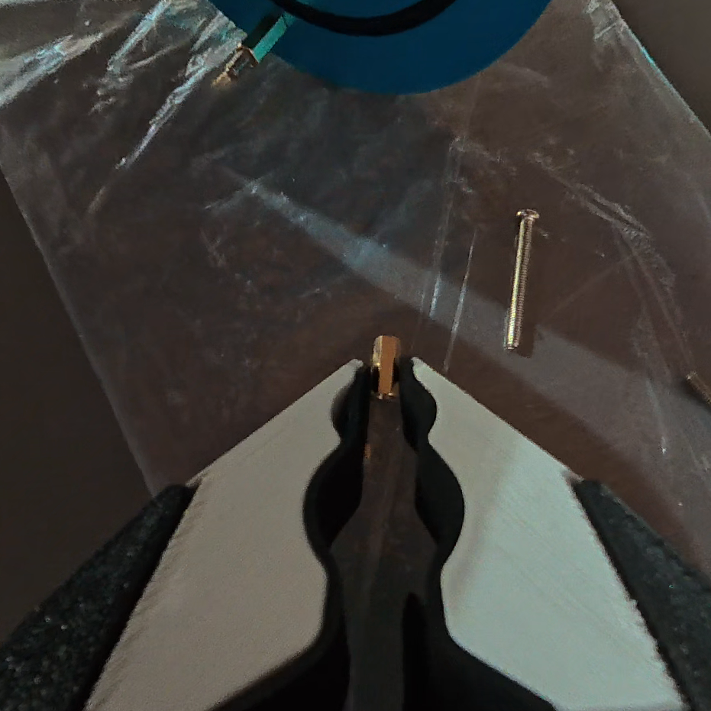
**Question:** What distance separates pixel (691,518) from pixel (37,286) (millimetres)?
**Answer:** That's roughly 175 millimeters.

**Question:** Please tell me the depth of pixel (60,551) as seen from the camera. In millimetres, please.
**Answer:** Around 145 millimeters.

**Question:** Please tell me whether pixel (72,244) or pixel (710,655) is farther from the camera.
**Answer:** The farther one is pixel (72,244).

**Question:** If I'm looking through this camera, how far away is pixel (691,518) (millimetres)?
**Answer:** I'd estimate 142 millimeters.

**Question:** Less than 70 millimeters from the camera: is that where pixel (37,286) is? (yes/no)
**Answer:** No

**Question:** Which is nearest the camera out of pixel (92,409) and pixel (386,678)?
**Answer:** That's pixel (386,678).

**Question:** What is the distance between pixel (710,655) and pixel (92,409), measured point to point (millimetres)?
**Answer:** About 141 millimeters apart.

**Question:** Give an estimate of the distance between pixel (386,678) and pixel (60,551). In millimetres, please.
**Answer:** About 82 millimeters, straight-line.

